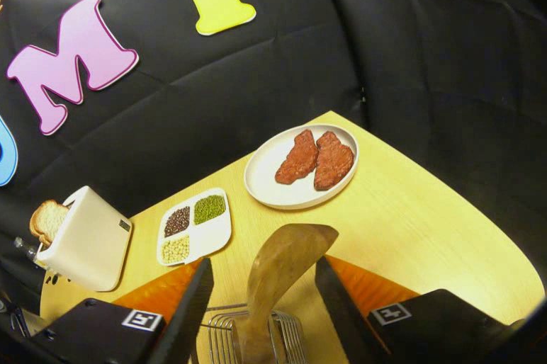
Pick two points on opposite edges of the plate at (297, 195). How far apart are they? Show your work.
True size ≈ 19.3 cm
Opposite edges: (246, 185), (358, 148)
Apparent size = sqrt((358 - 246)^2 + (185 - 148)^2) = 118 px
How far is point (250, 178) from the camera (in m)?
0.389
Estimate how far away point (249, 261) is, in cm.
27.4
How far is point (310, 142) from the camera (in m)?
0.388
